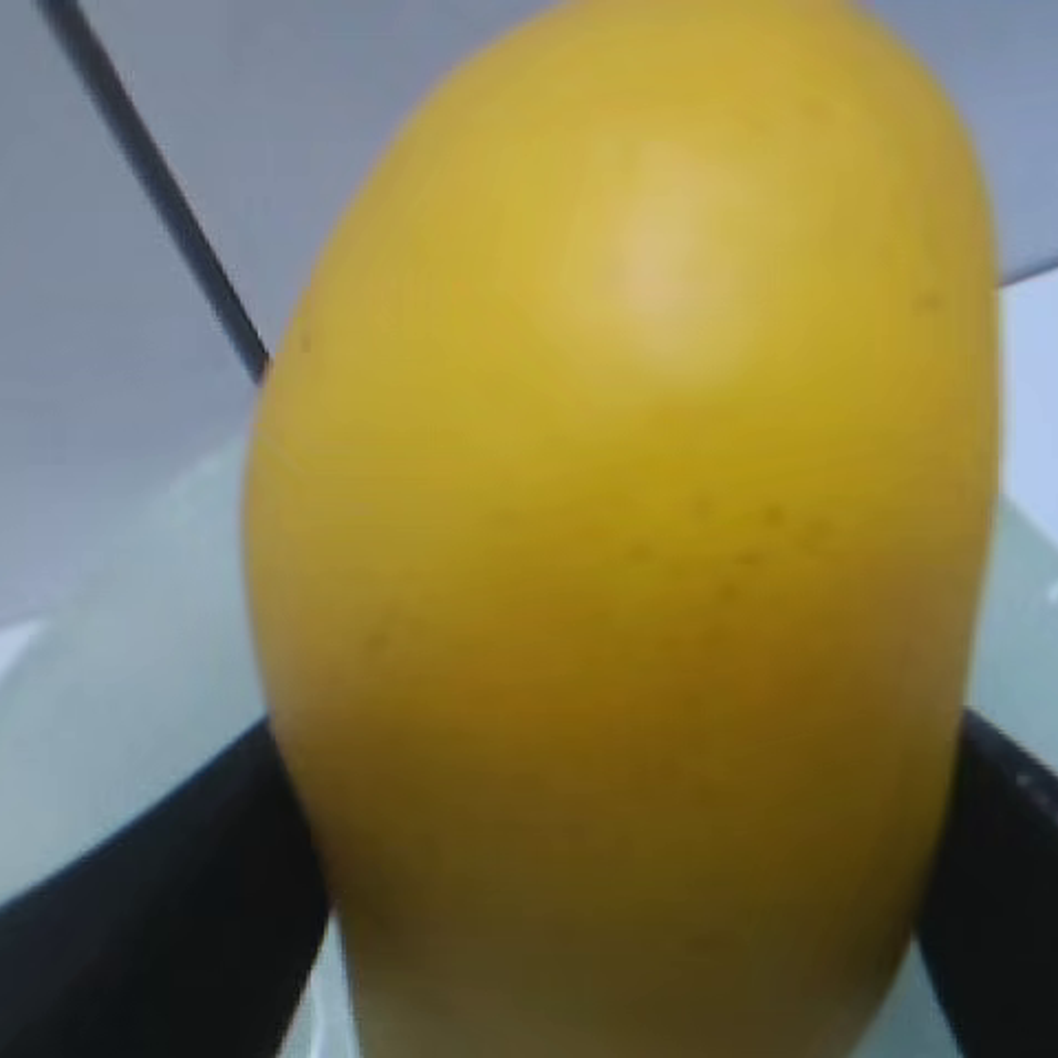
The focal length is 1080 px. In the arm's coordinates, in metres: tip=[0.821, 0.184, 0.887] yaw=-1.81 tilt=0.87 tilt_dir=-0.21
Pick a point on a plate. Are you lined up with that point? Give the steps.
Plate: pixel (135, 684)
Going straight down, the gripper lands at: (625, 938)
Offset right in the image: about -0.085 m
Offset up in the image: about 0.035 m
Image right, in the arm's axes = (cos(yaw), sin(yaw)) = (cos(-1.81), sin(-1.81)) = (-0.237, -0.972)
Image up, in the arm's axes = (-sin(yaw), cos(yaw)) = (0.972, -0.237)
Move = offset right * image right + offset up * image up = -0.085 * (-0.237, -0.972) + 0.035 * (0.972, -0.237) = (0.054, 0.074) m
New position = tip + move = (0.821, 0.184) + (0.054, 0.074) = (0.875, 0.258) m
Distance to move = sqrt(0.054^2 + 0.074^2) = 0.092 m
Lined up (within 0.02 m)? 0.092 >= 0.02, so no
